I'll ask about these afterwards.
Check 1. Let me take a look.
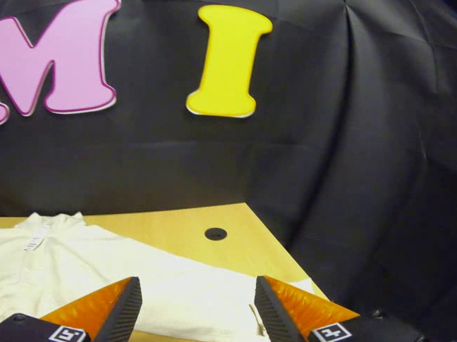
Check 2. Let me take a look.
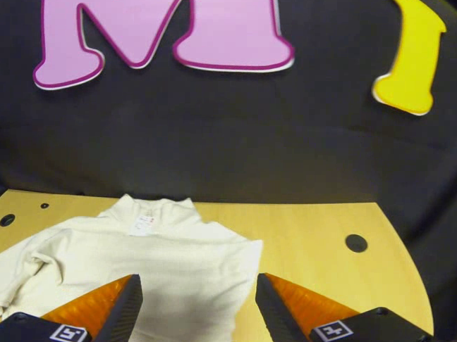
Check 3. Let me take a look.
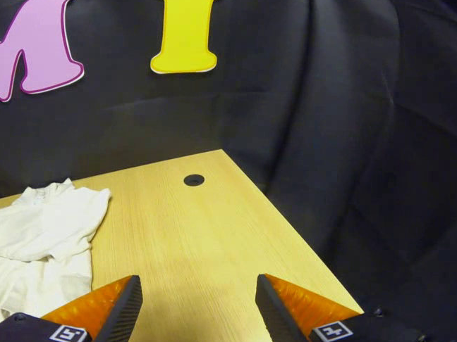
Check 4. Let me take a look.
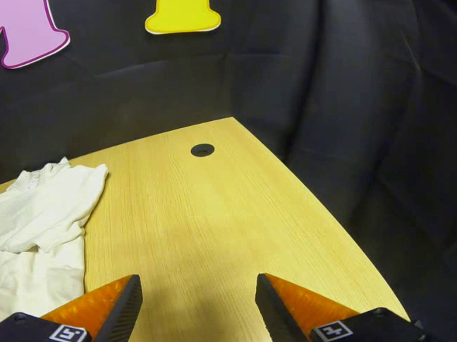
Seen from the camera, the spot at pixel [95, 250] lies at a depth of 30.6 cm.
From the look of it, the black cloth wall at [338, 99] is 56.5 cm from the camera.
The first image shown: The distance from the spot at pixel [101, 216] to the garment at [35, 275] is 29.1 cm.
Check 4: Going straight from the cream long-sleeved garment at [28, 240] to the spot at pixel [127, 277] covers 34.3 cm.
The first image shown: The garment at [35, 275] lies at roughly 27.2 cm from the camera.
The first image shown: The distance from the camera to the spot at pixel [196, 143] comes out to 55.4 cm.
